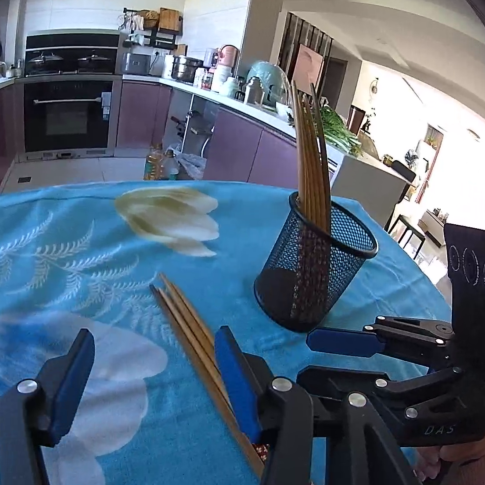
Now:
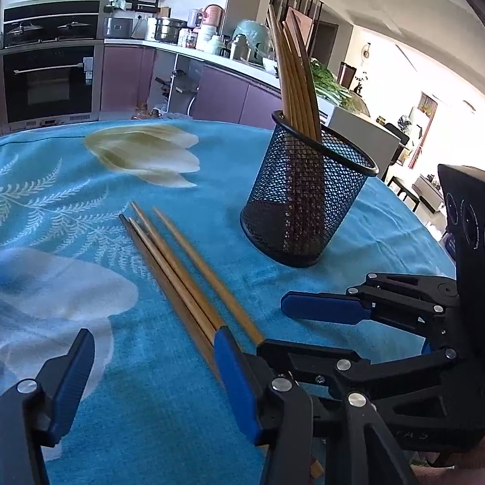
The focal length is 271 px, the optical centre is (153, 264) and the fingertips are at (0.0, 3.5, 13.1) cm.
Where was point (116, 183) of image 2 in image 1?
[145, 251]
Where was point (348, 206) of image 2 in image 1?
[348, 283]
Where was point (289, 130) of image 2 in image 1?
[302, 218]
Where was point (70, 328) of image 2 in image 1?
[112, 388]
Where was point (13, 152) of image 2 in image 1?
[47, 209]
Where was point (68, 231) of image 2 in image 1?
[104, 299]
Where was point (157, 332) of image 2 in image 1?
[183, 392]
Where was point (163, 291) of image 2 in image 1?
[188, 357]
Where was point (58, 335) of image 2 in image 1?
[101, 392]
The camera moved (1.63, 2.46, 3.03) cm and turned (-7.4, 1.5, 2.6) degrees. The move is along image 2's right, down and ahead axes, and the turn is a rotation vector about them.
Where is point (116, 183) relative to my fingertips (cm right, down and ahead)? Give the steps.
Same point in image 1: (145, 251)
Lens distortion: too large to triangulate
Depth ≈ 22.9 cm
Right of the camera ≈ -3.2 cm
Down from the camera ≈ -7.1 cm
From the fingertips = (right, down, depth) - fingertips = (-3.2, -7.1, 22.9) - (0.0, 3.5, 13.1) = (-3.2, -10.6, 9.8) cm
If I closed now, would that point be between the fingertips? no
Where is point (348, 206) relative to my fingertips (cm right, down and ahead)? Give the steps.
Same point in image 1: (348, 283)
Lens distortion: too large to triangulate
Depth ≈ 15.5 cm
Right of the camera ≈ 14.1 cm
Down from the camera ≈ -4.2 cm
From the fingertips = (right, down, depth) - fingertips = (14.1, -4.2, 15.5) - (0.0, 3.5, 13.1) = (14.1, -7.7, 2.4) cm
If I closed now, would that point be between the fingertips? no
